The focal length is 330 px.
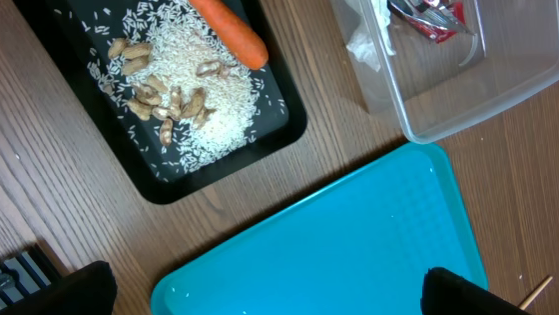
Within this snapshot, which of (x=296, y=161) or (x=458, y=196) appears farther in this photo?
(x=458, y=196)

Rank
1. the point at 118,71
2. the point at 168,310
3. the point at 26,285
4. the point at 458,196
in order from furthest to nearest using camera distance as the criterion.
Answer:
the point at 458,196, the point at 168,310, the point at 26,285, the point at 118,71

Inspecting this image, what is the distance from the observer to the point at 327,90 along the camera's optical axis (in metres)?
0.368

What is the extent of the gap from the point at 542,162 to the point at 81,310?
0.563 meters

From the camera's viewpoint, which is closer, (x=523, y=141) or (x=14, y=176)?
(x=14, y=176)

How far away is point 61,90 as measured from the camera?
313 millimetres

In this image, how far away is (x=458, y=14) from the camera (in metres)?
0.369

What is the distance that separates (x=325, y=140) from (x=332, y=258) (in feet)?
0.524

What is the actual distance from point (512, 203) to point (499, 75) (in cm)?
21.0

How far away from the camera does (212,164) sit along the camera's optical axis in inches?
14.19

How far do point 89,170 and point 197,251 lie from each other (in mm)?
152

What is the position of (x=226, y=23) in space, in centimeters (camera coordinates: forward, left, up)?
(30.7, 5.1, 12.6)

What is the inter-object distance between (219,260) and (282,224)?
90 mm

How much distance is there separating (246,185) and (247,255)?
9.2cm

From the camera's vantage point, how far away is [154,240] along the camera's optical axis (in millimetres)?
373

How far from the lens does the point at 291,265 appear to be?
0.417 metres

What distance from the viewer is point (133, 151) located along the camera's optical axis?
1.105 feet

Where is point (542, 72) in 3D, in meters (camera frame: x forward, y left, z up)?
(0.315, -0.250, 0.081)

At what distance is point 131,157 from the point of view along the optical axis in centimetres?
33.3

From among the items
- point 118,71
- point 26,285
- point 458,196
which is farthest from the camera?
point 458,196

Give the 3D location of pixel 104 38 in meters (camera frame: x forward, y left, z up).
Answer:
(0.307, 0.168, 0.114)

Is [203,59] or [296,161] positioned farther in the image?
[296,161]

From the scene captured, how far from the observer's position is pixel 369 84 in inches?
14.07
